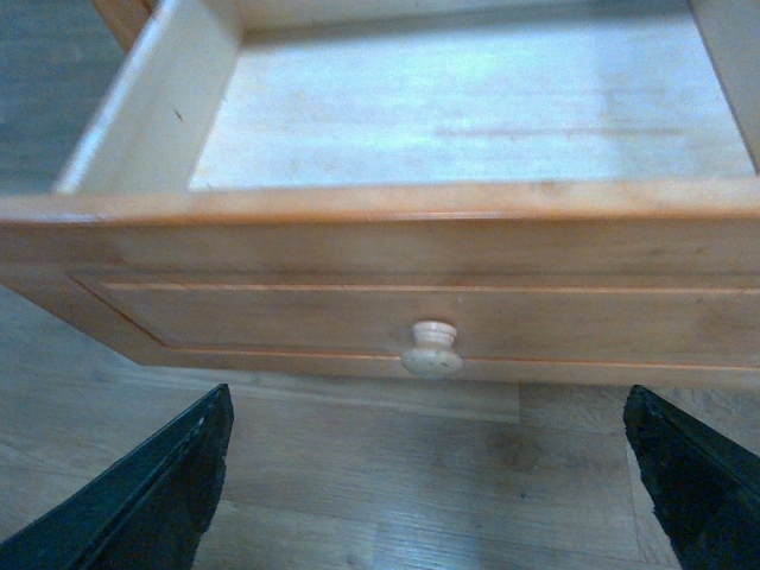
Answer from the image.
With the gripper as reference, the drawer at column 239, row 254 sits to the left.
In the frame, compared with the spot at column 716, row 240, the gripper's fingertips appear lower.
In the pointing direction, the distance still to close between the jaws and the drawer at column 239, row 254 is 7.1 cm.
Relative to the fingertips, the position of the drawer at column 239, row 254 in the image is higher.
